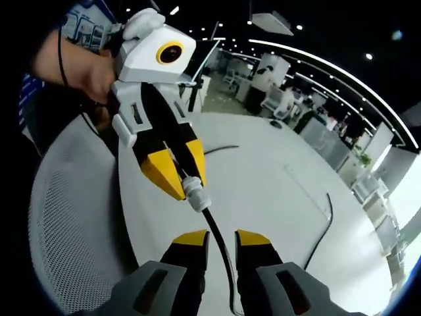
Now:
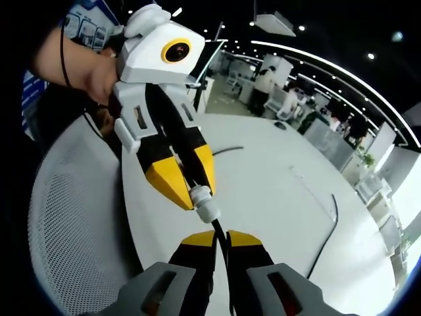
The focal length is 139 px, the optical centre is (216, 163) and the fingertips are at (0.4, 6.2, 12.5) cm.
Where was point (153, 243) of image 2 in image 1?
[149, 240]
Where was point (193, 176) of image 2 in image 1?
[185, 168]
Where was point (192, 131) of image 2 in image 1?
[184, 126]
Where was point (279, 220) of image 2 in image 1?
[273, 217]
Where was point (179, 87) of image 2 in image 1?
[172, 86]
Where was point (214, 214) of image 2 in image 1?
[205, 202]
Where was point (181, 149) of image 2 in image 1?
[173, 142]
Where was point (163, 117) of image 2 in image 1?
[157, 113]
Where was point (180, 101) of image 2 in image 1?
[173, 99]
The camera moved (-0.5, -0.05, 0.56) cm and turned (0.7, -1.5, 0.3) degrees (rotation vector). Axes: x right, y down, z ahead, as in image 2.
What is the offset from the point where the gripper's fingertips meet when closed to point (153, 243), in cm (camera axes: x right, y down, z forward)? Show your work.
Match in image 1: (149, 240)
Lens distortion: too large to triangulate
Depth ≈ 20.5 cm
Right of the camera ≈ -11.6 cm
Down from the camera ≈ 14.6 cm
From the fingertips = (right, down, depth) - fingertips = (-11.6, 14.6, 20.5) - (0.4, 6.2, 12.5) = (-12.0, 8.4, 8.0) cm
Between the fingers? no
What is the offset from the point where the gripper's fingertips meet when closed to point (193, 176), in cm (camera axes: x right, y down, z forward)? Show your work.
Match in image 1: (185, 168)
Lens distortion: small
With the camera's turn undone = (185, 168) rotated by (-0.7, 1.5, -0.3) degrees = (189, 170)
Shift in y = 170 - 176 = -6 px, too small to triangulate
Depth ≈ 13.1 cm
Right of the camera = (x - centre x) × depth / focal length = (193 - 216) × 13.1 / 139 = -2.2 cm
Down from the camera = (y - centre y) × depth / focal length = (176 - 163) × 13.1 / 139 = 1.2 cm
From the fingertips = (right, down, depth) - fingertips = (-2.2, 1.2, 13.1) - (0.4, 6.2, 12.5) = (-2.6, -5.0, 0.6) cm
Between the fingers? no
